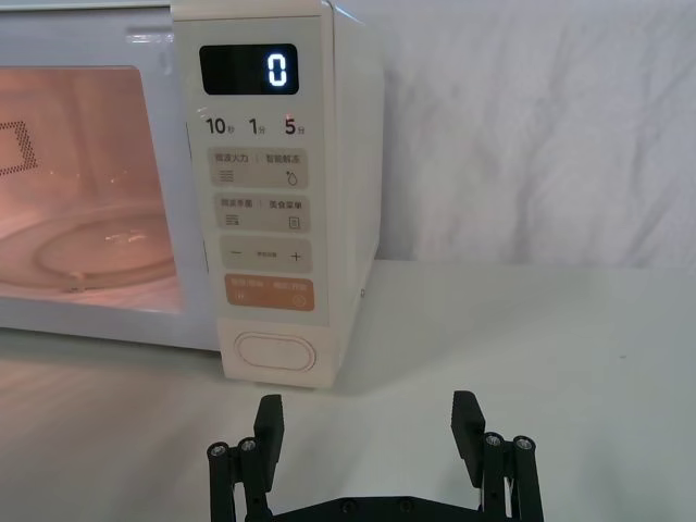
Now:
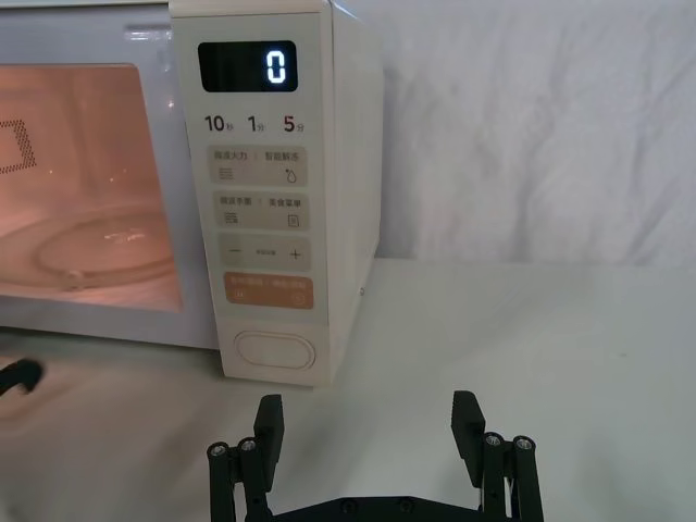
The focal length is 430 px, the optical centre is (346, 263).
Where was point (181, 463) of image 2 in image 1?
[181, 465]
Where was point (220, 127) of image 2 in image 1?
[221, 130]
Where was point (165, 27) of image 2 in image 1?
[167, 30]
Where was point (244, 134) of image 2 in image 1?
[245, 136]
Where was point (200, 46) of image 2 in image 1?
[202, 49]
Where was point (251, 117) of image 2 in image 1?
[252, 120]
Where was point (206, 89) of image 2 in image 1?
[207, 92]
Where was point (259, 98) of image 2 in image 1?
[260, 101]
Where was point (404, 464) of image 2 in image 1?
[404, 466]
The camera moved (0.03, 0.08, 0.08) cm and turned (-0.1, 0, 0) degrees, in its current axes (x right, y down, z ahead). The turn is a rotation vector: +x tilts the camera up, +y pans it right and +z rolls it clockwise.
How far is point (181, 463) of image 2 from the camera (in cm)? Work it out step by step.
Same point in image 1: (181, 465)
Lens distortion: small
Without the rotation = (181, 465) rotated by (0.1, 0, 0) degrees = (181, 464)
Parallax in y = 464 - 463 = 1 px, too small to triangulate
Depth by eye: about 25.8 cm
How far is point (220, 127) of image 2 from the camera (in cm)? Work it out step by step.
Same point in image 1: (221, 130)
Lens distortion: small
Without the rotation = (221, 130) rotated by (0.1, 0, 0) degrees = (221, 129)
Parallax in y = 129 - 127 = 2 px, too small to triangulate
Depth by eye: about 23.6 cm
